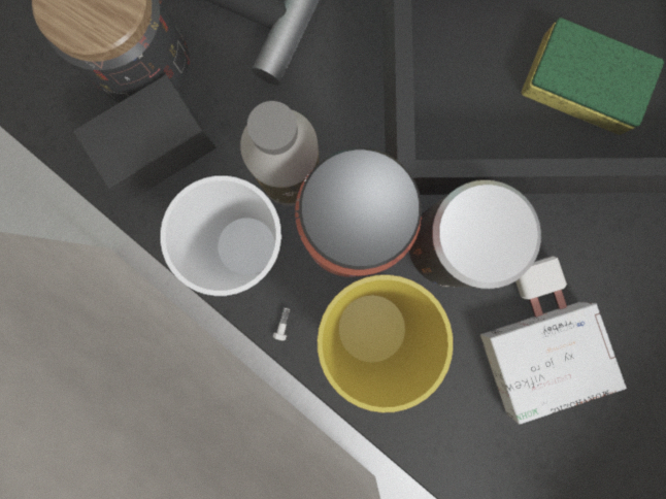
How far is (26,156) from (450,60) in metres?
1.19

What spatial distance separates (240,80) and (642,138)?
0.37 meters

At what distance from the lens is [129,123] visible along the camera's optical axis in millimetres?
392

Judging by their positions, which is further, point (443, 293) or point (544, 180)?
point (443, 293)

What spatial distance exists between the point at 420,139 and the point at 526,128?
3.83 inches

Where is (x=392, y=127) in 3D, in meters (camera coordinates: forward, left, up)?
(0.396, -0.048, 0.099)

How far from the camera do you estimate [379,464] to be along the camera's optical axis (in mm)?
1201

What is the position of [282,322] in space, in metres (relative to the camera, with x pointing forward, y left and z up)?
(0.429, 0.043, -0.063)

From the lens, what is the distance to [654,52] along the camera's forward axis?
45.1cm

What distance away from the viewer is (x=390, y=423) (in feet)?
1.41

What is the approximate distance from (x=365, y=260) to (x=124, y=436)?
1.412 ft

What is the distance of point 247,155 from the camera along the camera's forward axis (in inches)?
13.04

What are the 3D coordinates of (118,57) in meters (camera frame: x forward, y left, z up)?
(0.358, 0.157, 0.140)

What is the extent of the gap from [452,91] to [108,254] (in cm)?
98.3

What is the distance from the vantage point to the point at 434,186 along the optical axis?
0.40 m

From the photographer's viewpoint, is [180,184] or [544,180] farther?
[180,184]

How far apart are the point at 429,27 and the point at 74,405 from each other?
542mm

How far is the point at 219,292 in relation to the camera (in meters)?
0.33

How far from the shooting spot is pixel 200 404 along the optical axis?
804 mm

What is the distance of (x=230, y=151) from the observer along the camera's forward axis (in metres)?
0.44
